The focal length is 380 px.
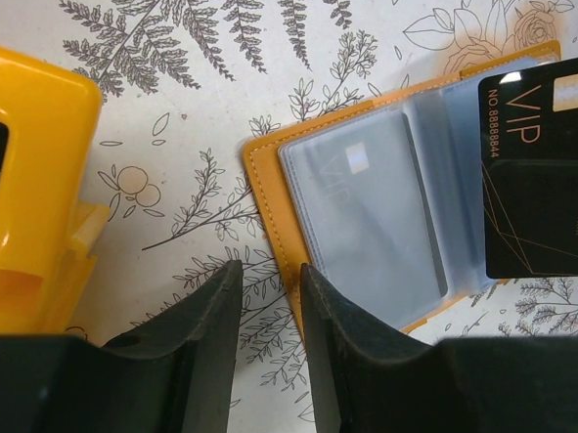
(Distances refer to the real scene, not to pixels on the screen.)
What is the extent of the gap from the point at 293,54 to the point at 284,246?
0.07 metres

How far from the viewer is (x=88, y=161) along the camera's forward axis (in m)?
0.13

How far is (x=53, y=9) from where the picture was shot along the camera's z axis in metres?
0.12

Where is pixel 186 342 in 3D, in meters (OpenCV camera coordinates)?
(-0.020, 0.024, 0.072)

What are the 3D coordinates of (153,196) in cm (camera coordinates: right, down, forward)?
(-4.9, -0.7, 13.6)

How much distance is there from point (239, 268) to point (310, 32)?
93 millimetres

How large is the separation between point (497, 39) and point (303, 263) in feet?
0.45

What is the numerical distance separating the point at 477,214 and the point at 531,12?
99 millimetres

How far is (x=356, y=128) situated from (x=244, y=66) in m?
0.05

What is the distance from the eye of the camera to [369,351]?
0.07 m

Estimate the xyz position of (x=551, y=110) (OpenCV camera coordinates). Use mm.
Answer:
(89, -36, 132)

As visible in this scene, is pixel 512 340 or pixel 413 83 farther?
pixel 413 83

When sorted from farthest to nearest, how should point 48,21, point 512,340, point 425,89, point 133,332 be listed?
point 425,89 → point 48,21 → point 133,332 → point 512,340

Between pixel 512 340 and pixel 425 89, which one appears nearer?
pixel 512 340

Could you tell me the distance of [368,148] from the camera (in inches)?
6.13

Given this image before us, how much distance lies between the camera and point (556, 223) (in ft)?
0.49

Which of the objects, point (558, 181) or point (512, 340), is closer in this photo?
point (512, 340)

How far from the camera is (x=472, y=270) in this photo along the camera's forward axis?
18.0 centimetres

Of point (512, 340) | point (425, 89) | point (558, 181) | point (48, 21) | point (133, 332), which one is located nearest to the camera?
point (512, 340)

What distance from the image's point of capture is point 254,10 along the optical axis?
13.9cm

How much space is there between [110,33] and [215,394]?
0.12 metres

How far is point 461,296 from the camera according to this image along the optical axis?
0.19 meters

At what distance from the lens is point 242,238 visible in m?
0.15
